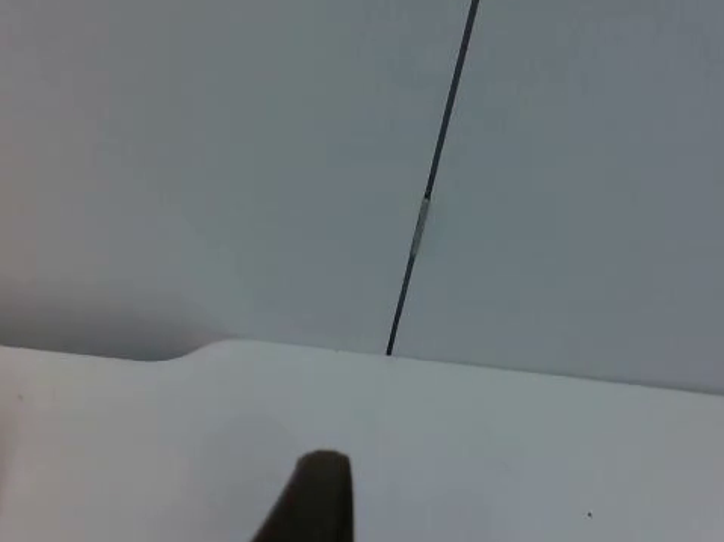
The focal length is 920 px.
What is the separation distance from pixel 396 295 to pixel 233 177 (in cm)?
13.8

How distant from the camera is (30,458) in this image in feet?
1.794

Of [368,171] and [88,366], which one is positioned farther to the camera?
[88,366]

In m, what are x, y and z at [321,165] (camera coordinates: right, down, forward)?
(-0.023, -0.061, 0.527)

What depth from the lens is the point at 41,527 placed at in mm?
516

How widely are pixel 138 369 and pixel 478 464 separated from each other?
9.04 inches

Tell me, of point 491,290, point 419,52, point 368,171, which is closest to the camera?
point 419,52

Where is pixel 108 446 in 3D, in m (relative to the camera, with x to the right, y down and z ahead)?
(-0.153, 0.106, 0.561)

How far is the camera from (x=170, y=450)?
564mm

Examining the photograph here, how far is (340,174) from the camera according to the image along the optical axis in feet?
1.743

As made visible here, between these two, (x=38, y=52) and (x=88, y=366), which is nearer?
(x=38, y=52)

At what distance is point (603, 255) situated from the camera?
57.4 cm

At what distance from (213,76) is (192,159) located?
6.0cm

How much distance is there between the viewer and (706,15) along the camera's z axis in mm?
454

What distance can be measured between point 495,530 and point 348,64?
0.948 ft

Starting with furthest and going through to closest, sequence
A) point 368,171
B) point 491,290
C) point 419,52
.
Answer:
1. point 491,290
2. point 368,171
3. point 419,52

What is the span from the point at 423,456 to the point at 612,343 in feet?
0.515

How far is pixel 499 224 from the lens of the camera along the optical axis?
1.824 feet

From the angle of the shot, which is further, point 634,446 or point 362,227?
point 634,446

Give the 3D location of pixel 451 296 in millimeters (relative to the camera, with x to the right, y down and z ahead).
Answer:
(59, 17, 604)

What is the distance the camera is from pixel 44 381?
59.0 centimetres

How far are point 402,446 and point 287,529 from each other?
50.7 cm

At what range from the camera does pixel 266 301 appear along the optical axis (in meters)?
0.613
